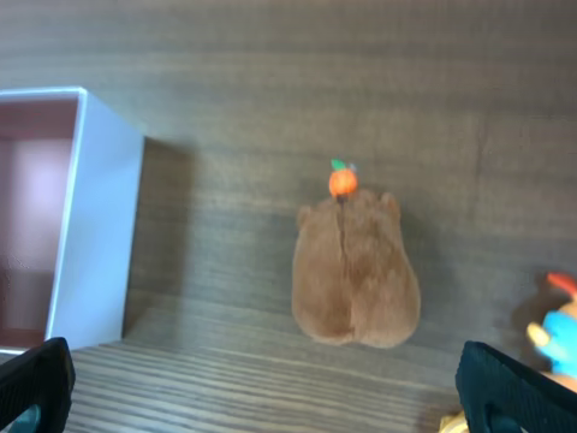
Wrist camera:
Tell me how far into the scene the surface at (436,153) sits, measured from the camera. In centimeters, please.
Roughly 33.1 cm from the viewpoint.
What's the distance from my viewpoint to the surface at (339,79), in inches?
The surface at (339,79) sits about 14.0 in away.
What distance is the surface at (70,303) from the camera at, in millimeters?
Looks like 267 mm.
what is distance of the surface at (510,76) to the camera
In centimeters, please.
Somewhere near 33.6 cm.
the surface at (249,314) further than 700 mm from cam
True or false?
false
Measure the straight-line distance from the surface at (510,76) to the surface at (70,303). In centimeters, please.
That's roughly 39.1 cm.
